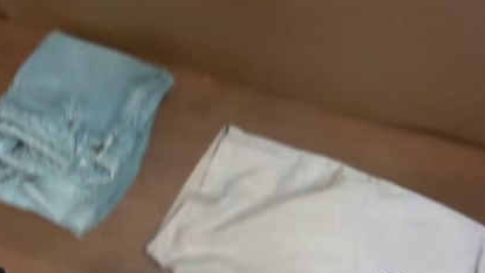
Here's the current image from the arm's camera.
the denim at (x=76, y=130) width across (cm) = 22
the denim at (x=76, y=130) distance to camera (cm) = 57
